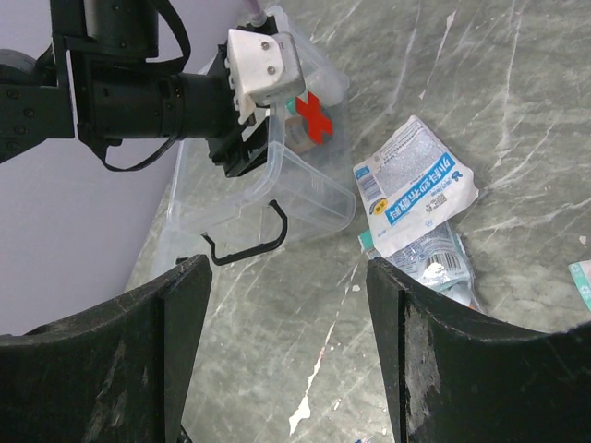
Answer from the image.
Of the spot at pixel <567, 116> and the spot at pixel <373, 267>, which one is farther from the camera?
the spot at pixel <567, 116>
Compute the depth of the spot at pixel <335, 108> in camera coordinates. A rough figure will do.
~431 mm
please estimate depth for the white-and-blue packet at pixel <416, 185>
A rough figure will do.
~306 mm
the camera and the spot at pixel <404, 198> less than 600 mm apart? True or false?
true
